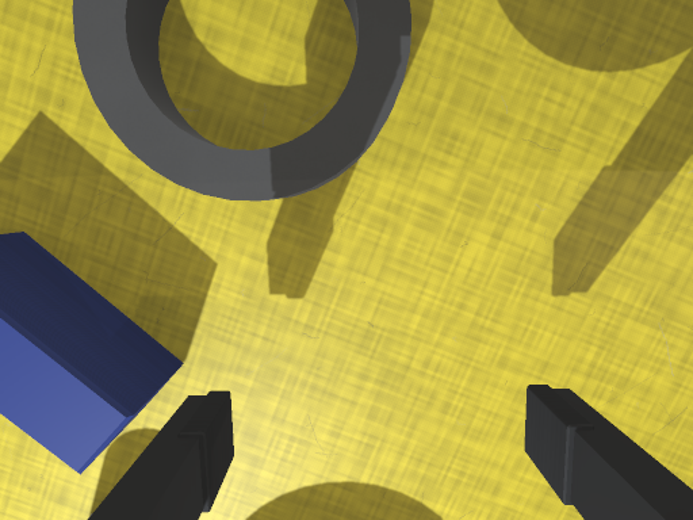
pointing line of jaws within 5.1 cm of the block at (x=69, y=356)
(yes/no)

no

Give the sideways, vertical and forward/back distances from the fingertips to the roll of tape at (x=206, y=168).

5.8 cm to the left; 8.2 cm up; 1.8 cm forward

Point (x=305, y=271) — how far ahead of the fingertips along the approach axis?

about 4.3 cm

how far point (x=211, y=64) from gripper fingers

about 14.4 cm

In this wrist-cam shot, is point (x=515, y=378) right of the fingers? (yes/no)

yes

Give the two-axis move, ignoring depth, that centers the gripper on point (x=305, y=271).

2.7 cm to the left; 4.2 cm up

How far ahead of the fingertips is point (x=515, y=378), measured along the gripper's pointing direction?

about 4.3 cm

